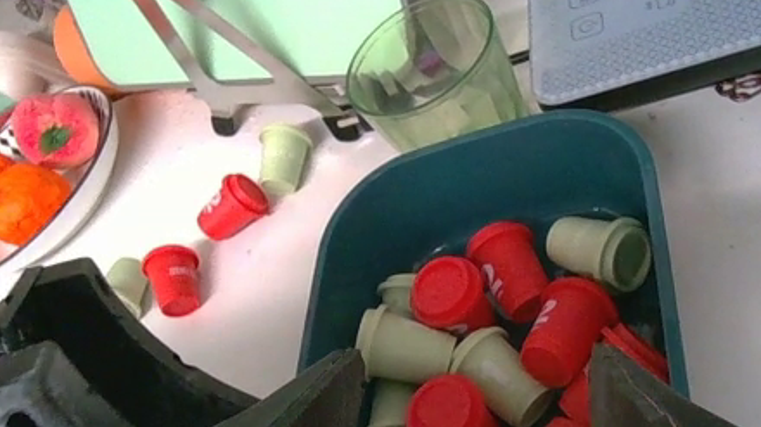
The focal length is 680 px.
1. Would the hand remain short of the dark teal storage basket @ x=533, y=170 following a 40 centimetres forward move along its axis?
No.
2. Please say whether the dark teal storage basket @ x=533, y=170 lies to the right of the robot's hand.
Yes.
